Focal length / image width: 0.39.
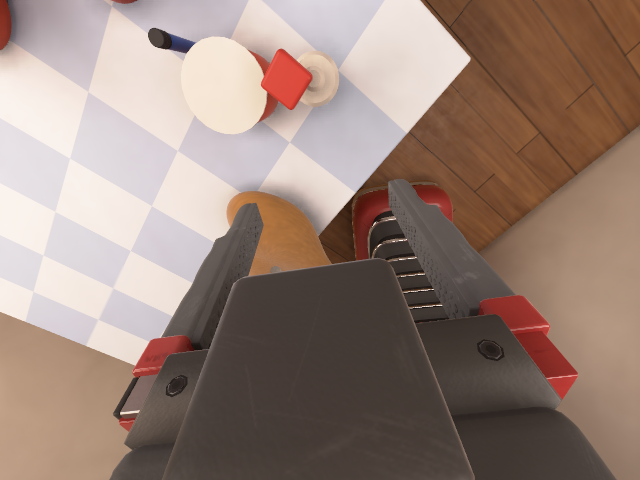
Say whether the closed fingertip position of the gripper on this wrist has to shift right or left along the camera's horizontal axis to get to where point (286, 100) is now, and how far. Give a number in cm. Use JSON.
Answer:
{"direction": "left", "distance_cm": 4.3}

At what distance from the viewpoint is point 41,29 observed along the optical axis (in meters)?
0.480

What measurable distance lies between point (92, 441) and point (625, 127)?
301.1 cm

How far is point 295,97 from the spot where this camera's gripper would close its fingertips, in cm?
21.9

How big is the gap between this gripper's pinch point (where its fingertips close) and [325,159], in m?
0.445

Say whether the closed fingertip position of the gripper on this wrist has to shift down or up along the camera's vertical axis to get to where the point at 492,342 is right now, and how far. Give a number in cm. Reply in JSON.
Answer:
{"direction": "down", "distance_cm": 4.4}

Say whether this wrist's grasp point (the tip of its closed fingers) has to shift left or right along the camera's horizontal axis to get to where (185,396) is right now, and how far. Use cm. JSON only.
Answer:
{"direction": "left", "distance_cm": 3.1}

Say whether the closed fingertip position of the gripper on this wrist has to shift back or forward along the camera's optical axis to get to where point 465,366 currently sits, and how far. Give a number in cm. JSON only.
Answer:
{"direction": "back", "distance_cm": 11.5}

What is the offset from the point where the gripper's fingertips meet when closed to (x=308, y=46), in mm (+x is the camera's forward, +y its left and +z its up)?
(318, 23, 328)

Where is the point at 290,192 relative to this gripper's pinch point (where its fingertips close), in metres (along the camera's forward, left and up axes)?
(0.457, 0.071, 0.088)

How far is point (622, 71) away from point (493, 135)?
510 millimetres

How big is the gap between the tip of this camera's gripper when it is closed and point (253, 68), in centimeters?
32.1

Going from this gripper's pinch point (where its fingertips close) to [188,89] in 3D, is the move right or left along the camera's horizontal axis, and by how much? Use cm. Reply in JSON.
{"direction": "left", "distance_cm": 19.6}

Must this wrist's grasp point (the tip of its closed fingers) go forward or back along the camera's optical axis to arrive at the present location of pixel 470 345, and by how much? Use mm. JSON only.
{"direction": "back", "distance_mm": 111}

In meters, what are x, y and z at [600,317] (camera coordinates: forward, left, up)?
(0.950, -0.996, -0.275)

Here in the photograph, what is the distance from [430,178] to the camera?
133.8 cm

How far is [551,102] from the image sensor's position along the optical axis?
1.162 m

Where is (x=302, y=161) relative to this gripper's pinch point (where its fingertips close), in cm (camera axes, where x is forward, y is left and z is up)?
(42.0, 4.0, 15.0)

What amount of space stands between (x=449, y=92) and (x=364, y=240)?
733 mm

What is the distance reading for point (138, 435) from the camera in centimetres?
5.2
